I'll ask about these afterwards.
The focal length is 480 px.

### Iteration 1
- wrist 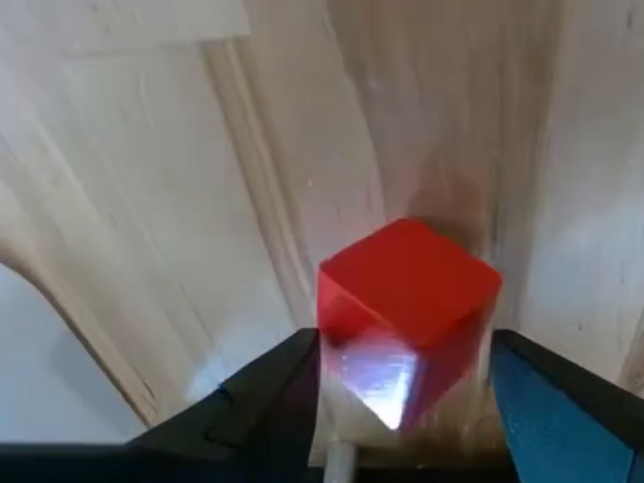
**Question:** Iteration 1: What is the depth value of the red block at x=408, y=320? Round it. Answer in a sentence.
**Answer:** The z-distance from the camera to the red block at x=408, y=320 is 4 inches.


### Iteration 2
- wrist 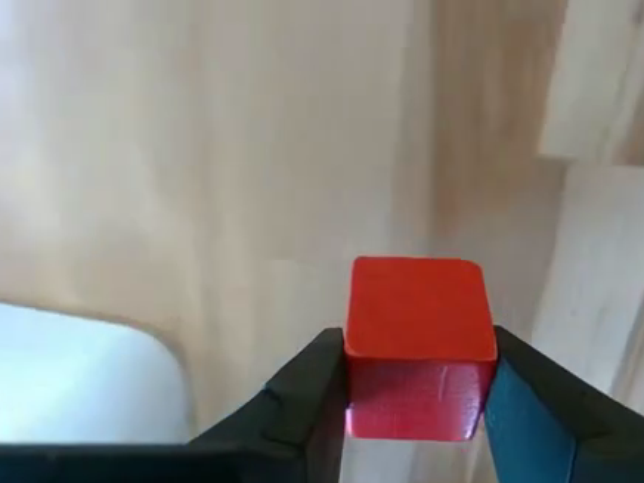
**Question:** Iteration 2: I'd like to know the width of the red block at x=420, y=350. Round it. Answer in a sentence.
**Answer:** The physical width of the red block at x=420, y=350 comes out to 1 inch.

